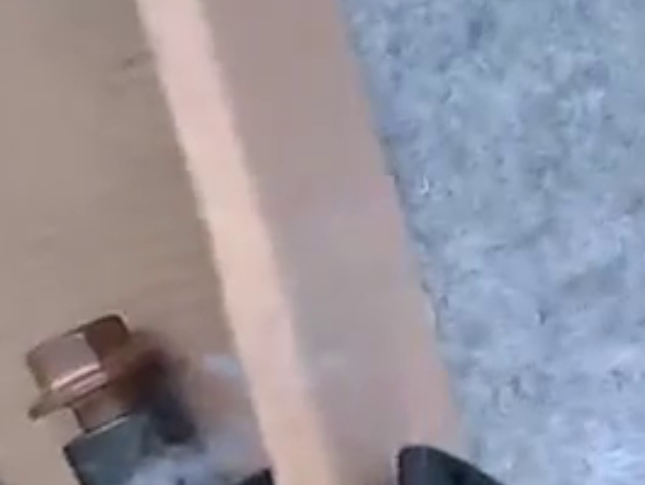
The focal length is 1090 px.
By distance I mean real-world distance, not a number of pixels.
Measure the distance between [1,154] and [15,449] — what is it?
47 millimetres

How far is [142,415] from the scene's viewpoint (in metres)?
0.171

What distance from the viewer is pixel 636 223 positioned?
154 millimetres

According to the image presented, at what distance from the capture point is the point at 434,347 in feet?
0.508

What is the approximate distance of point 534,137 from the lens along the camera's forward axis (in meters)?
0.159

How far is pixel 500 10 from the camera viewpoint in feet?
0.523

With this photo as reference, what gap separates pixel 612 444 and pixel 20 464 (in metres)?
0.095

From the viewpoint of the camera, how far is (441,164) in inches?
6.44

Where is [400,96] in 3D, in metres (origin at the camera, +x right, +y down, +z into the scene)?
(0.012, -0.022, 0.165)

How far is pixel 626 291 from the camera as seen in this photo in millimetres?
155

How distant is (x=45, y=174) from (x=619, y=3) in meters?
0.093

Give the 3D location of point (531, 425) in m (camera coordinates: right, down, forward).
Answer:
(0.031, 0.027, 0.161)

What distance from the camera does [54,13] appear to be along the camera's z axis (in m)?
0.182

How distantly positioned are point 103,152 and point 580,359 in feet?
0.265

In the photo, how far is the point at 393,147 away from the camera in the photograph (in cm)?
16.6

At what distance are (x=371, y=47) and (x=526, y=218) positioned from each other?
0.035m

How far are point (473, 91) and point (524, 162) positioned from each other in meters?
0.013

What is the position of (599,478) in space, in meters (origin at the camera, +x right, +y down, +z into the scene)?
(0.041, 0.035, 0.158)
